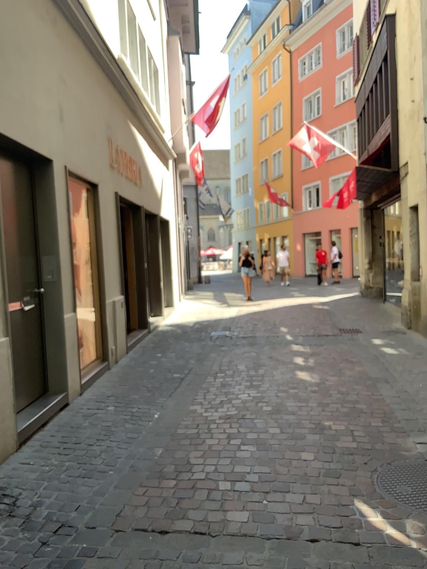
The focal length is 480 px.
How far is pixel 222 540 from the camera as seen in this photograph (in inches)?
92.4

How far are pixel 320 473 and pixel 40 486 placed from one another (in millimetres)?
1739

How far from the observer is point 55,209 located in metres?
4.46

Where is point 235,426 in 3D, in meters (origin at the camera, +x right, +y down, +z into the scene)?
(0.17, 1.15, 3.86)

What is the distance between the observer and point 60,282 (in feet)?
14.9

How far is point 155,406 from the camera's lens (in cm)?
449

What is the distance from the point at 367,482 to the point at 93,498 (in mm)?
1632

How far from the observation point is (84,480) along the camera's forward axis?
10.0ft

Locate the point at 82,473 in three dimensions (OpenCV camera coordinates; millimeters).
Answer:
(-864, 1248, 3150)

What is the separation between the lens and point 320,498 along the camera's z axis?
271cm

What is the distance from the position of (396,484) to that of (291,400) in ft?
5.50

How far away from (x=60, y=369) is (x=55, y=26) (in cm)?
334

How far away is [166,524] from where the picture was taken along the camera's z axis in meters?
2.51

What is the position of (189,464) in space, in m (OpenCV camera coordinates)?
(-0.17, 1.21, 3.20)

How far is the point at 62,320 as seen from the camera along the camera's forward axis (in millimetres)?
4602

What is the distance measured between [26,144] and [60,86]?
122 centimetres

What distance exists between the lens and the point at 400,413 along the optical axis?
4086 mm
